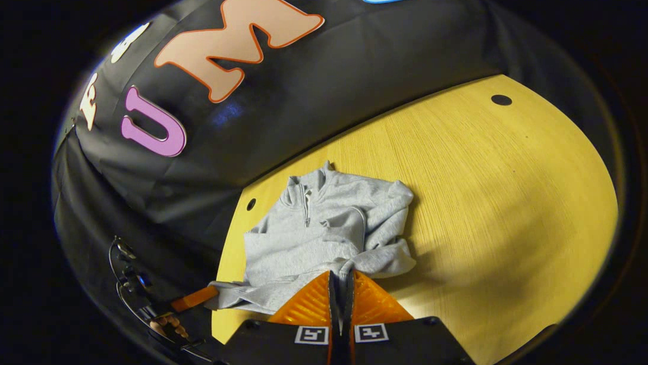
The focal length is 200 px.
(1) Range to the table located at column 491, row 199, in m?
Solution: 0.211 metres
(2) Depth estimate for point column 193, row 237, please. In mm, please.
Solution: 719 millimetres
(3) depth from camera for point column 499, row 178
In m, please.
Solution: 0.216 metres
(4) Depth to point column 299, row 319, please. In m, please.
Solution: 0.076 metres
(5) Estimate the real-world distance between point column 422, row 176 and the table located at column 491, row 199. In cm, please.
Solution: 14.1 centimetres
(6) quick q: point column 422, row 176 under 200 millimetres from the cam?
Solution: No
